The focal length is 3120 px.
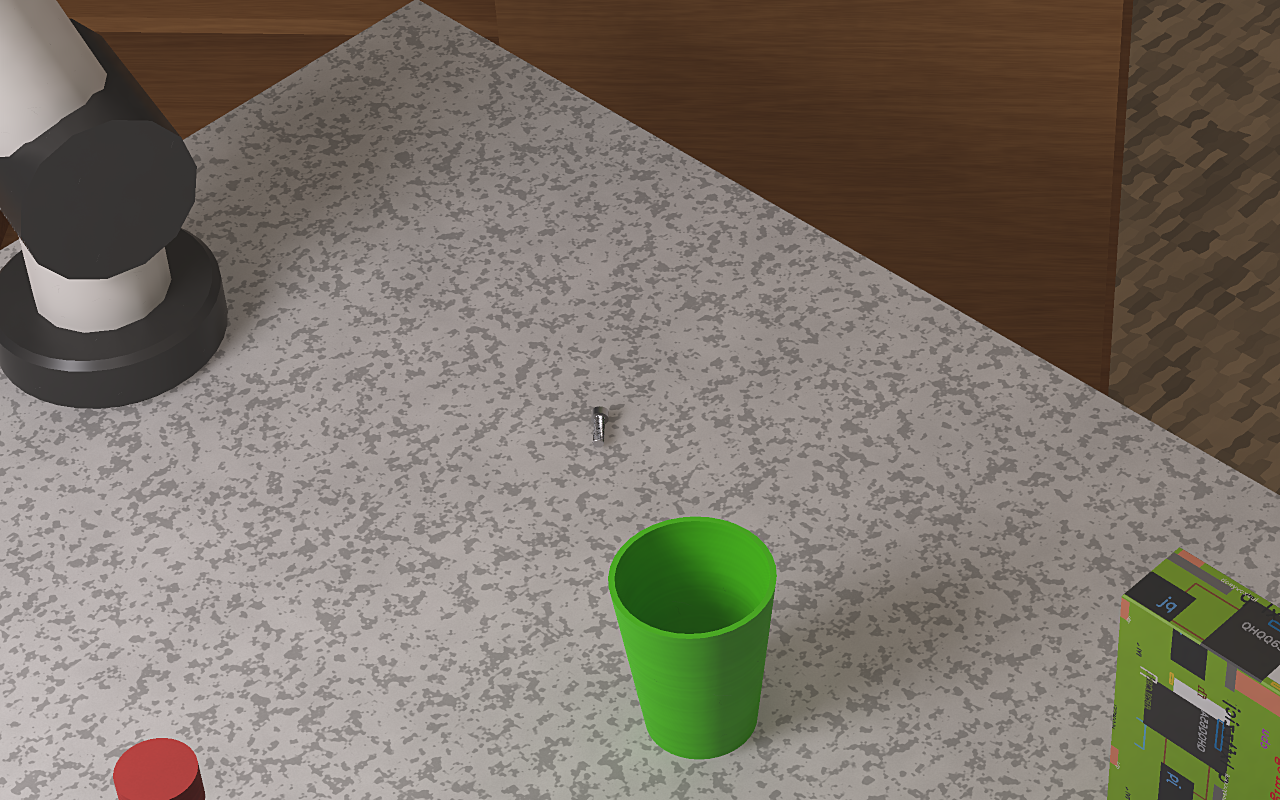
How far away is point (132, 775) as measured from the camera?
3.602 ft

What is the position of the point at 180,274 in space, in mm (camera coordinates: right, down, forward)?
(-252, -69, 1710)

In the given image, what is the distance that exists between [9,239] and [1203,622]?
1386 millimetres

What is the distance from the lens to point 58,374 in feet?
5.47

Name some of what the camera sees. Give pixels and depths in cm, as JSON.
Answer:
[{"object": "bolt", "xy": [599, 424], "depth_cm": 164.3}]

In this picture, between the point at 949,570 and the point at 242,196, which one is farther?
the point at 242,196

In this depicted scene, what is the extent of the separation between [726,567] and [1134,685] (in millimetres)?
215

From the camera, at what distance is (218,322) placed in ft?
5.59

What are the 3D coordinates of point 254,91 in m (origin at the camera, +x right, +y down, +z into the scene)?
(-0.293, -0.234, 2.372)

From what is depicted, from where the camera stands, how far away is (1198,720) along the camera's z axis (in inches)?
52.44

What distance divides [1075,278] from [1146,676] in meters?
0.97

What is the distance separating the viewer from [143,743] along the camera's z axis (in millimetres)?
1108

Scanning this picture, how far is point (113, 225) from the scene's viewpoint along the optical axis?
161.6cm

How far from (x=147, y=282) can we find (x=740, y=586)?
40.1 cm

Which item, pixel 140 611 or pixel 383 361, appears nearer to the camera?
pixel 140 611

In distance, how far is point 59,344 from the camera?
1673 mm

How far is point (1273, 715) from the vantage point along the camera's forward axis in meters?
1.29

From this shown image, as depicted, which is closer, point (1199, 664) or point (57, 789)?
point (1199, 664)
